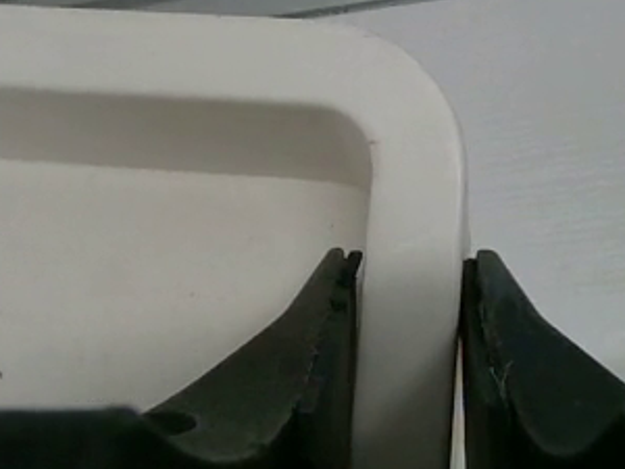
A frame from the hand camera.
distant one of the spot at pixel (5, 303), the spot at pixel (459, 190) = spot at pixel (5, 303)
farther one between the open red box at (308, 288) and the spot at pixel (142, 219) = Not in view
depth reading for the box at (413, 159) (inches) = 5.2
